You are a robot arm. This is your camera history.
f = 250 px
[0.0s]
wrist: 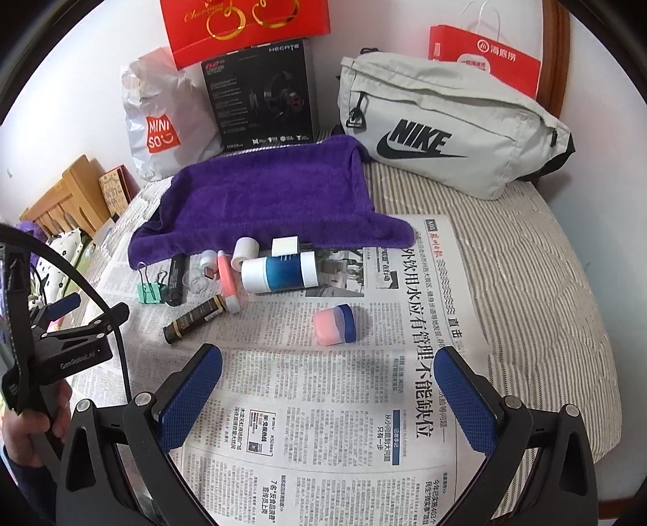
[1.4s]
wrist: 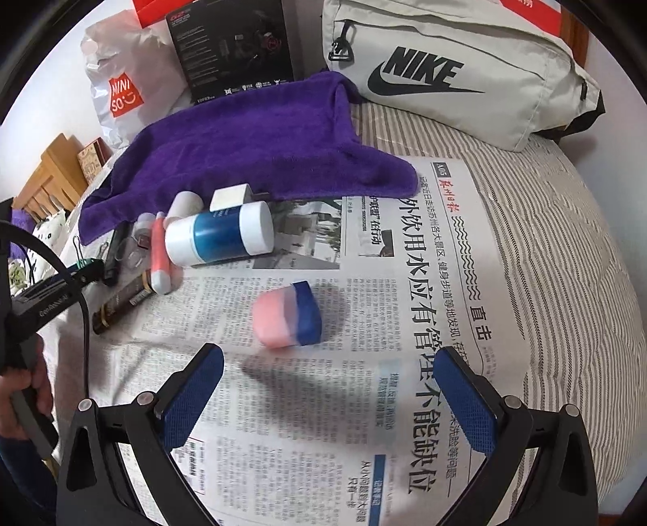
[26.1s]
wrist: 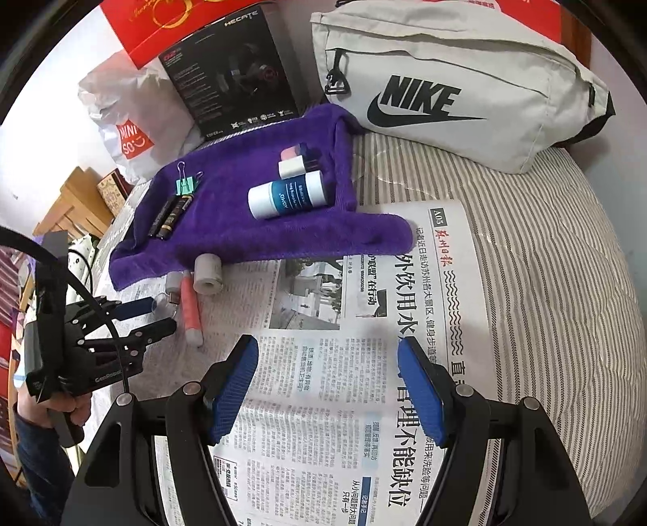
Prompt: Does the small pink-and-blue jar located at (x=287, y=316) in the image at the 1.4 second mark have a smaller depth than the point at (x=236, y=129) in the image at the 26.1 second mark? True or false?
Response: True.

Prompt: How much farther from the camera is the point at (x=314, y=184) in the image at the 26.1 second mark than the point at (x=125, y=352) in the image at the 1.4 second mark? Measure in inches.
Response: 3.4 inches.

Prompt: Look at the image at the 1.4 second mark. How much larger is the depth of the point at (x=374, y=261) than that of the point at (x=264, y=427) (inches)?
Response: 1.8 inches.

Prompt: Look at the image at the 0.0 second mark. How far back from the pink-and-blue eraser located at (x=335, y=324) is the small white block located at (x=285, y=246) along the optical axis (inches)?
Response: 2.1 inches.

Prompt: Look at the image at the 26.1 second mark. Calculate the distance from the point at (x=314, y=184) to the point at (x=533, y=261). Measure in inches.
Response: 8.7 inches.

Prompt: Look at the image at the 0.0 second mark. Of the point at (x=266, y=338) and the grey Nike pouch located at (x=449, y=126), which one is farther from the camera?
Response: The grey Nike pouch located at (x=449, y=126).

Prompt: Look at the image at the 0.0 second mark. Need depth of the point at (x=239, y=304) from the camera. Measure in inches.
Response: 9.8 inches.

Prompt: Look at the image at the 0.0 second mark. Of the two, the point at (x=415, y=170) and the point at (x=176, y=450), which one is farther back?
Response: The point at (x=415, y=170).

